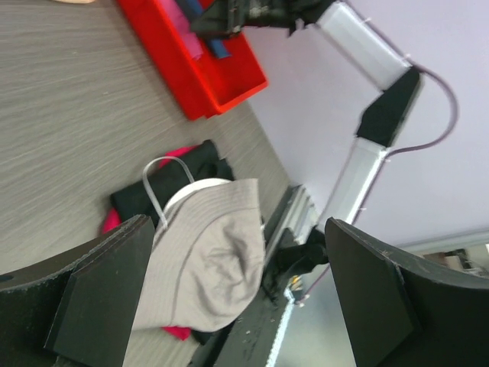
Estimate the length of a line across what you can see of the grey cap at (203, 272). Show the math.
True span ≈ 23.1 cm
Edges: (190, 327), (226, 183)
Apparent span = √((226 − 190)² + (327 − 183)²) = 148 px
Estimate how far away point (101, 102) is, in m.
0.426
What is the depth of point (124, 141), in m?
0.437
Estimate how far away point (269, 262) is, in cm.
62.5
